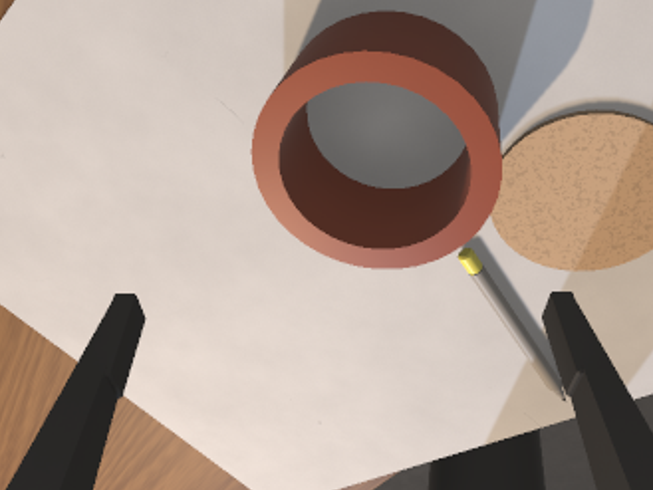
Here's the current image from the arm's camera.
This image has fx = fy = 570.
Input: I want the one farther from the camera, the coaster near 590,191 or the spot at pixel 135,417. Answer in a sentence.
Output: Of the two, the coaster near 590,191 and the spot at pixel 135,417, the farther is the spot at pixel 135,417.
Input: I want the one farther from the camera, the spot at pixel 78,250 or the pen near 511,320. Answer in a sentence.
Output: Of the two, the spot at pixel 78,250 and the pen near 511,320, the farther is the spot at pixel 78,250.
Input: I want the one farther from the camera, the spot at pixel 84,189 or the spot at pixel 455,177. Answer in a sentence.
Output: Of the two, the spot at pixel 84,189 and the spot at pixel 455,177, the farther is the spot at pixel 84,189.
